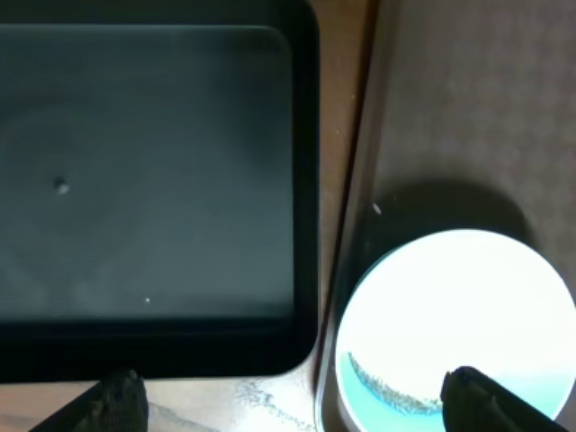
Point <192, 160> — depth?
(a) 25.8 cm (b) 16.3 cm
(a) 25.8 cm
Measure the straight-line distance from point <204, 116> to point <418, 382>.
(a) 12.7 cm (b) 19.1 cm (c) 43.1 cm (d) 28.7 cm
(b) 19.1 cm
Depth reading at point <8, 150>?
(a) 25.3 cm (b) 36.9 cm
(a) 25.3 cm
Depth reading at point <156, 138>?
(a) 15.4 cm (b) 25.6 cm
(b) 25.6 cm
How far off is point <232, 71> from whoever took this picture?
(a) 11.9 cm (b) 25.5 cm
(b) 25.5 cm
